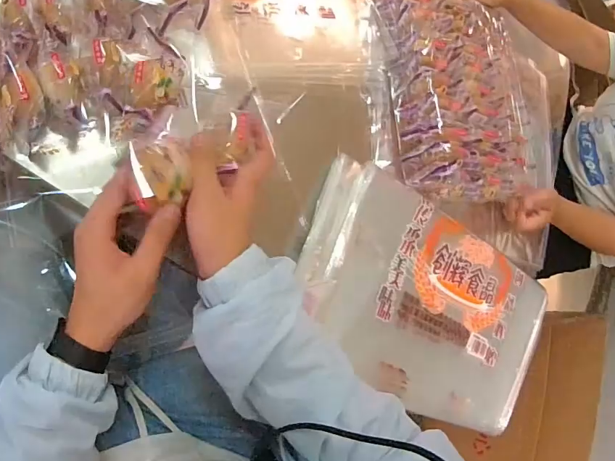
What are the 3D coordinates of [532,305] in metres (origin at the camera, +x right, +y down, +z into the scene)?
(0.356, 0.112, 0.632)

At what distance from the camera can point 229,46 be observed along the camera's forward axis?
475mm

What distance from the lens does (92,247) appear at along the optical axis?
0.315 metres

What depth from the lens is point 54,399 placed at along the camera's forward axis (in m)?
0.271

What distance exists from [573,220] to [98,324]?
698 millimetres

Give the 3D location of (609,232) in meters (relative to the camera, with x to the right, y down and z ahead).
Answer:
(0.536, -0.002, 0.655)

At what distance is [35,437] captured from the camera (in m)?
0.264

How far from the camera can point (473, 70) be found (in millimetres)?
580

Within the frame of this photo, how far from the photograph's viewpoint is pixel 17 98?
316mm

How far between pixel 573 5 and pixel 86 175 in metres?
1.307

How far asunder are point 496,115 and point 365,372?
0.398 m

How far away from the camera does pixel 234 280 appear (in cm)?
34.2

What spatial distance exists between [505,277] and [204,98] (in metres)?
0.467

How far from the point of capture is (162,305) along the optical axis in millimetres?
505

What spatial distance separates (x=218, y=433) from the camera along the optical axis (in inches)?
18.07

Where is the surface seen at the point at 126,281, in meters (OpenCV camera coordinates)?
(-0.136, 0.038, 0.314)
